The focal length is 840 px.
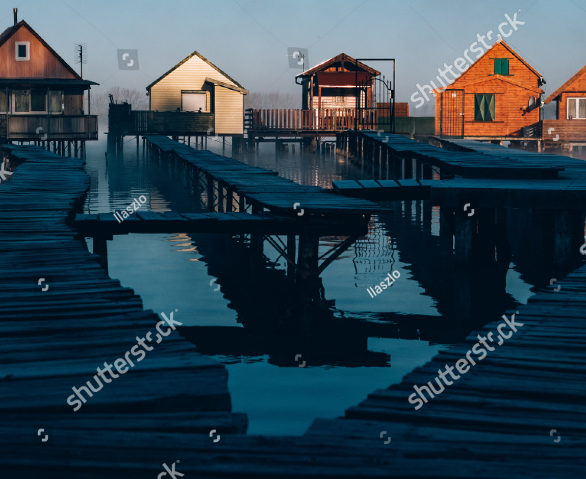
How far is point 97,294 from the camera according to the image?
6.97m

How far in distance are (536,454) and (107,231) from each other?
9.53 metres

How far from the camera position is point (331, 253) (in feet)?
57.8

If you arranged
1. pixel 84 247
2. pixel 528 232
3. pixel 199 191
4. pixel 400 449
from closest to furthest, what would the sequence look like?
pixel 400 449 < pixel 84 247 < pixel 528 232 < pixel 199 191

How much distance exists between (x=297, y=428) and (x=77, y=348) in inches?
103

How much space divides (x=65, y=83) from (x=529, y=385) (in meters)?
40.9

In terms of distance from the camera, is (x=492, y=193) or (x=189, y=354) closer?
(x=189, y=354)

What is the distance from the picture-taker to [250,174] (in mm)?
19988

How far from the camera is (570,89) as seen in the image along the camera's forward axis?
5248cm

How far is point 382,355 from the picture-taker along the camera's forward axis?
9941mm

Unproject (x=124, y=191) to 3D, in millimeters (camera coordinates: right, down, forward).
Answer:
(-6434, -1833, 32206)

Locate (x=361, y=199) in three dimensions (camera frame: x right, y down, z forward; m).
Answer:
(1.16, -0.67, 14.14)

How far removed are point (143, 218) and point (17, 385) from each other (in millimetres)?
7765

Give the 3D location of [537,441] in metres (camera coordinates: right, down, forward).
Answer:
(1.13, 0.94, 3.91)

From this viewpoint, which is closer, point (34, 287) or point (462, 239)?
point (34, 287)

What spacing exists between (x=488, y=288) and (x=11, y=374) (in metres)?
10.4

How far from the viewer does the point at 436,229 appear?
22013 mm

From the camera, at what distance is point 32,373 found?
192 inches

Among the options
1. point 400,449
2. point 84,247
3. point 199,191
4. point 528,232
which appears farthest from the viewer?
point 199,191

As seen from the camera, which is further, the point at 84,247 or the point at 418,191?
the point at 418,191

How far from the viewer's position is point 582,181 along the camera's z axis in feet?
51.5

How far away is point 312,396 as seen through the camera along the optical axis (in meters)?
8.38

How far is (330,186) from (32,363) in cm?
2669
